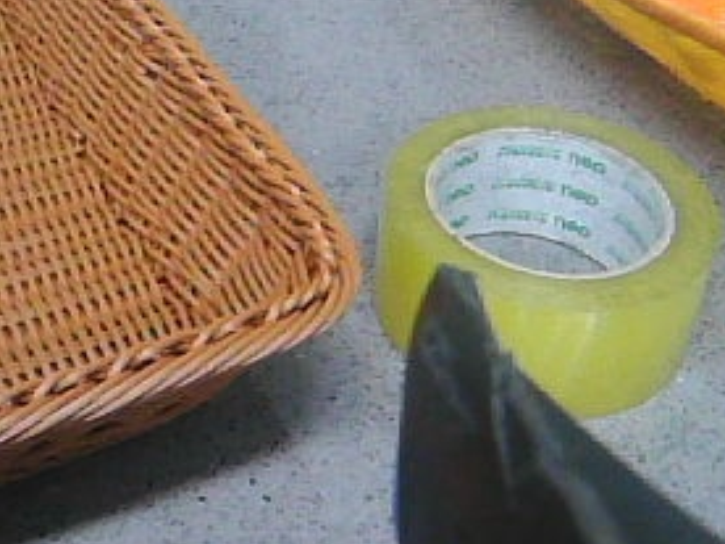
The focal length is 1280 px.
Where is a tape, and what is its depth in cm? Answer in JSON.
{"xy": [584, 229], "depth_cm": 47.9}
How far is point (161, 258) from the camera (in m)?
0.454
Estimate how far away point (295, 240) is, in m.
0.401
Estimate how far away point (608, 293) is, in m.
0.397
